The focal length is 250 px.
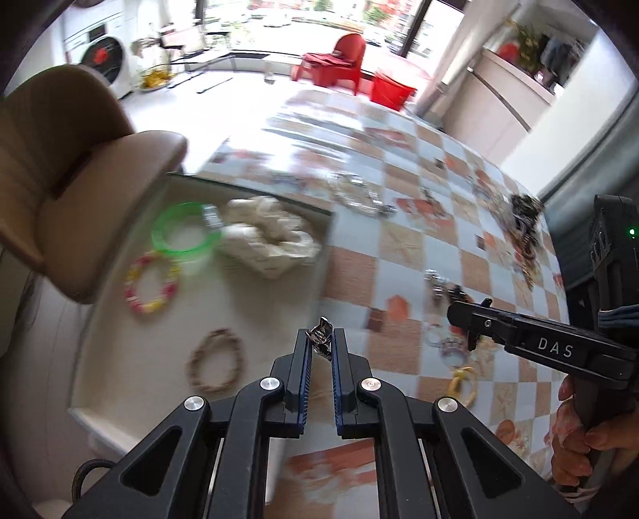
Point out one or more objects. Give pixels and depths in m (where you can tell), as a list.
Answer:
- yellow band (463, 385)
- silver hair clip (322, 339): 0.124 m
- grey tray (280, 319): 0.230 m
- braided bracelet (216, 361)
- beaded bracelet (151, 284)
- white scrunchie (272, 240)

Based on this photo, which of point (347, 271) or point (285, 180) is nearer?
point (347, 271)

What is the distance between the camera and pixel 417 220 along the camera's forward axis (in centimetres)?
33.1

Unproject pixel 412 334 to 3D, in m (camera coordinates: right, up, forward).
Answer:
(0.100, -0.068, 0.257)

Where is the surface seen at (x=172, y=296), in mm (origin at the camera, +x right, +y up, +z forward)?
(-149, -23, 212)

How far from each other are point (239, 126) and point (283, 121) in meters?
0.078

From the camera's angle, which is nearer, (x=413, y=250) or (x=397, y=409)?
(x=397, y=409)

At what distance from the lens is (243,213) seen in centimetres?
22.3

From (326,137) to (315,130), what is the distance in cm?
2.6

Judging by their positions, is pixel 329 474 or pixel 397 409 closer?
pixel 397 409

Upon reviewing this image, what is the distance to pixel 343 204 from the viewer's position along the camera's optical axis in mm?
313

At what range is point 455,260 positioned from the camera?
318 mm

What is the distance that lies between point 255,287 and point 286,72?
2.033 metres

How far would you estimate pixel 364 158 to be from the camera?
0.365 meters

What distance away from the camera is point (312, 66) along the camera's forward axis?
1.174m

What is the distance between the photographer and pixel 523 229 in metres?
0.382

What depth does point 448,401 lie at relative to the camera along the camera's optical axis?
6.5 centimetres

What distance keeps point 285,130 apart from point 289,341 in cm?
33.0
